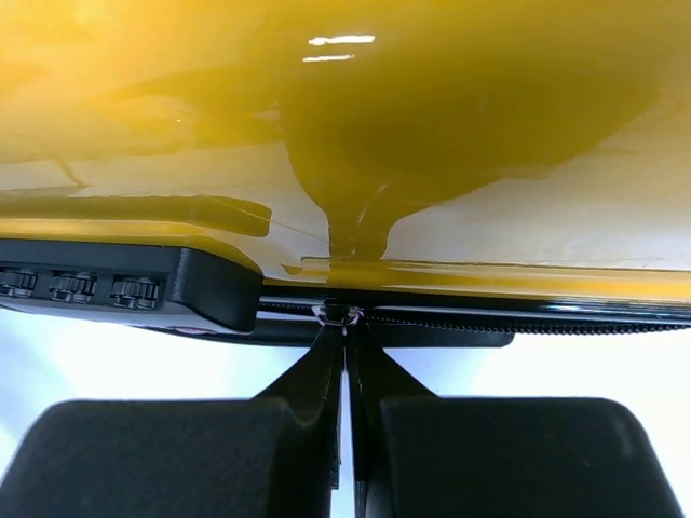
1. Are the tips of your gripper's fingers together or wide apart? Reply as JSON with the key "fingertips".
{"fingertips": "together"}
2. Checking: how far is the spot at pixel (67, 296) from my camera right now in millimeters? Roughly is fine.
The camera is 89 millimeters from the spot at pixel (67, 296).
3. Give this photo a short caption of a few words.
Gripper at a yellow suitcase's zipper
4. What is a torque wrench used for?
It is used to tighten a bolt or nut to a set torque.
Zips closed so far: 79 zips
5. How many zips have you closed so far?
You have closed 79 zips so far.
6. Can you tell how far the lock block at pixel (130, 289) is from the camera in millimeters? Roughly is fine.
The camera is 85 millimeters from the lock block at pixel (130, 289).
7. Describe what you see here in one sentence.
Two black gripper fingers reach toward the zipper of a shiny yellow case, beside a black lock with three ridged dials.
